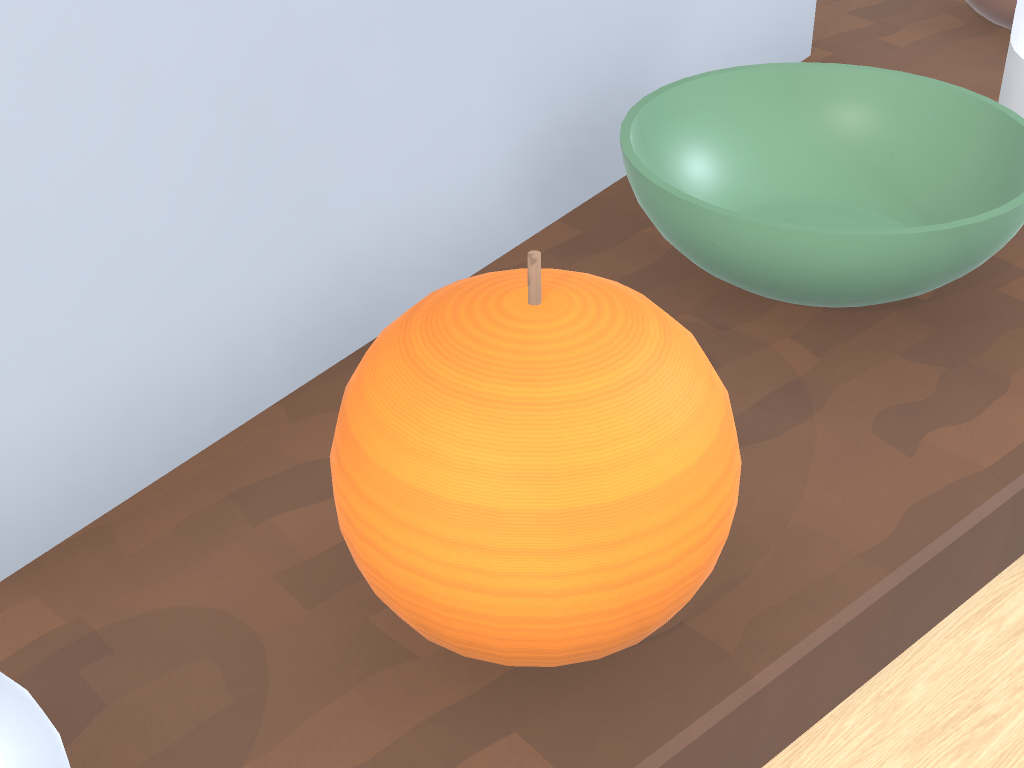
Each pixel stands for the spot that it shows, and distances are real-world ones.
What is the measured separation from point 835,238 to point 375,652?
160 mm

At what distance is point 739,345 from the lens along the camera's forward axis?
0.39m

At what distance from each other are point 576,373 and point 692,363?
0.089 ft

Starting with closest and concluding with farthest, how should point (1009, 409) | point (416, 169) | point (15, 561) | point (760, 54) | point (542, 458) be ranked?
point (542, 458) < point (15, 561) < point (1009, 409) < point (416, 169) < point (760, 54)

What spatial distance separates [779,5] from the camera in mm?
538

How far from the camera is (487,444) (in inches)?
9.56

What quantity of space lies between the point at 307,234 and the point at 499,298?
10.9cm

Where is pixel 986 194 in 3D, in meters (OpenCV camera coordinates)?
(0.143, -0.057, 0.422)

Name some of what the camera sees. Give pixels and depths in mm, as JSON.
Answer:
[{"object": "bowl", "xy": [827, 177], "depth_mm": 457}]

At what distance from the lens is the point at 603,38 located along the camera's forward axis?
0.44 meters

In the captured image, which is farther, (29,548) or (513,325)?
(29,548)

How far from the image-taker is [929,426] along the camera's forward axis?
35.5 cm

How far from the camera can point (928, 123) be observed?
44.6cm

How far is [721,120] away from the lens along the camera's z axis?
0.46 meters

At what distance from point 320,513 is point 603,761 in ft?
0.32

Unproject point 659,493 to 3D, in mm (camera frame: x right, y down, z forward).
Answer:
(26, 19, 247)

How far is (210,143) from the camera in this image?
319mm

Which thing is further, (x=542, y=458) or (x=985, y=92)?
(x=985, y=92)
